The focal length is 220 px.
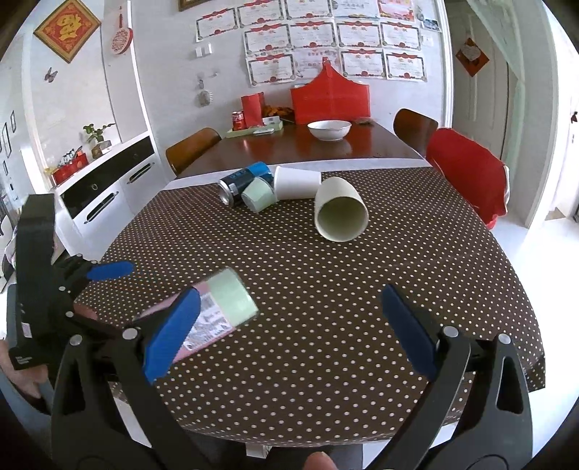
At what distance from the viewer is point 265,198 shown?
16.76 inches

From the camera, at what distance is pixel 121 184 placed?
3.641 feet

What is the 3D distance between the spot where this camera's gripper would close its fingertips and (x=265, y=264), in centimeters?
20.6

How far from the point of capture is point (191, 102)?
1251 millimetres

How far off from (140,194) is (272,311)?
1.50 m

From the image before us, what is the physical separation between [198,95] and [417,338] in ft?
5.29

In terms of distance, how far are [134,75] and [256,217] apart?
1667mm

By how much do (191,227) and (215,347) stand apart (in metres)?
0.28

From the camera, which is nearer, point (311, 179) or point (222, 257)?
point (222, 257)

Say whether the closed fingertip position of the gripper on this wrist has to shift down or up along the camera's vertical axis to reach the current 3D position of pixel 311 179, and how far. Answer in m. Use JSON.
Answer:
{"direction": "up", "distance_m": 0.122}

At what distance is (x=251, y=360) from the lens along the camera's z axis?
211 mm

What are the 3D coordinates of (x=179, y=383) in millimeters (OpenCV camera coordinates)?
(-128, 185, 183)

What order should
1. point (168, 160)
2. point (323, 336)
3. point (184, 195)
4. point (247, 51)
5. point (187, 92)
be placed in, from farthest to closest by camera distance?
point (187, 92) > point (247, 51) > point (168, 160) > point (184, 195) > point (323, 336)

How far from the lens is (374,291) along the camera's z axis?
0.27 metres

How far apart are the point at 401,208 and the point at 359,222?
122 mm

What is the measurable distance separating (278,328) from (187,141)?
1.03 metres

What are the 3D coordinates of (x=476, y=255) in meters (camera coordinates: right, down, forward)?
(0.303, 0.053, 0.268)

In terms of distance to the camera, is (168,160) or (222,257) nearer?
(222,257)

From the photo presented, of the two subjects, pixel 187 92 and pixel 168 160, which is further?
pixel 187 92

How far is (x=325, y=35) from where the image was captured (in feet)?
3.16

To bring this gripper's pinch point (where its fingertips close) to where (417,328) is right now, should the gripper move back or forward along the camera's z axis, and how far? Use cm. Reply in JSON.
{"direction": "back", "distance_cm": 5.7}

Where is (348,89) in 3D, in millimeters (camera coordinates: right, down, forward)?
(299, -700, 988)

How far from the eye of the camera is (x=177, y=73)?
1117mm

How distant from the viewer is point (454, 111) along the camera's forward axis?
1733mm

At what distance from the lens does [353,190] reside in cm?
33.9

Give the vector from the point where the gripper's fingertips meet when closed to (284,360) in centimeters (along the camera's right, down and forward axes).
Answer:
(-0.9, 11.2, 7.8)

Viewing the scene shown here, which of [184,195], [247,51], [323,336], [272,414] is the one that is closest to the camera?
[272,414]
